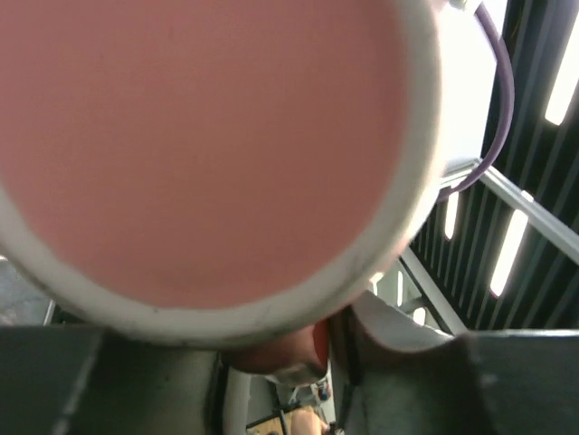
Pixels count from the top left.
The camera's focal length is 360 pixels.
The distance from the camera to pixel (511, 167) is 2699 millimetres.
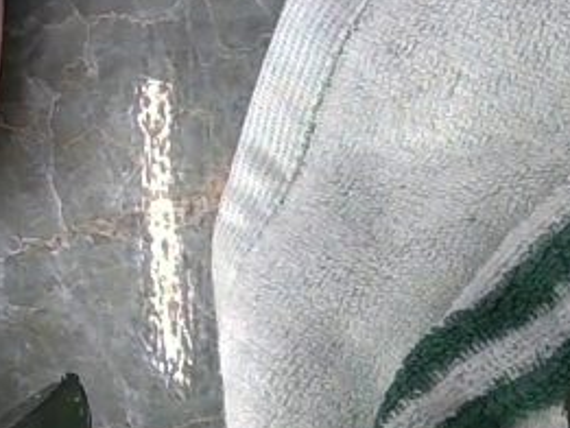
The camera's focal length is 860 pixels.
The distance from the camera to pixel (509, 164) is 171 millimetres.
